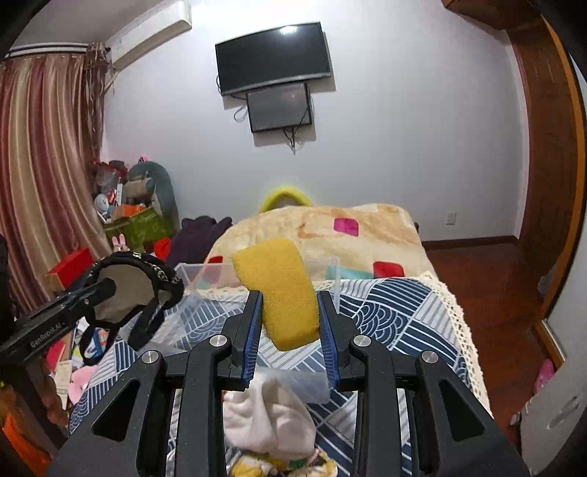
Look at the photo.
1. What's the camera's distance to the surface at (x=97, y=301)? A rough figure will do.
14 cm.
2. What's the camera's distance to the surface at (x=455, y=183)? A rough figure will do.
128 cm.
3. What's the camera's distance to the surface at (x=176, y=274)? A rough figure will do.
20 cm.
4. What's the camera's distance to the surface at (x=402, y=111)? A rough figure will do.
115 cm.
